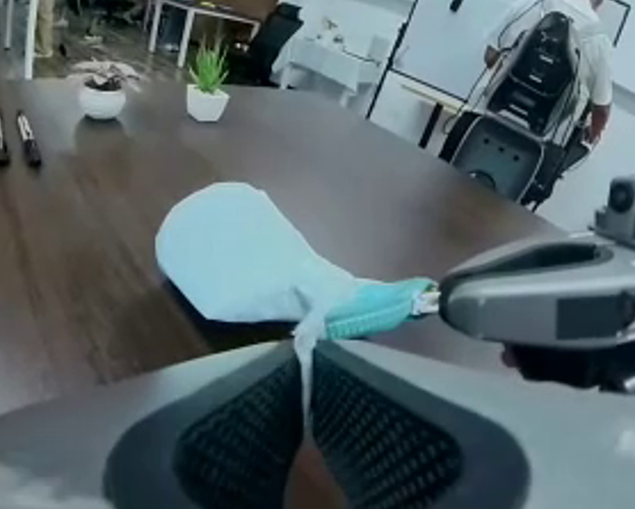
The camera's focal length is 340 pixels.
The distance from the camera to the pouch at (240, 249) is 228 millimeters.
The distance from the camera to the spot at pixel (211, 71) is 459 millimeters.
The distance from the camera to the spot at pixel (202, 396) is 76 millimeters.
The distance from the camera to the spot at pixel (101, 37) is 3278 millimeters.
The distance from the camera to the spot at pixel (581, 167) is 2461 millimeters.
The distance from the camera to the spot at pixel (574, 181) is 2540 millimeters.
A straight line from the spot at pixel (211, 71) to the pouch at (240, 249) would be 374 millimeters long.
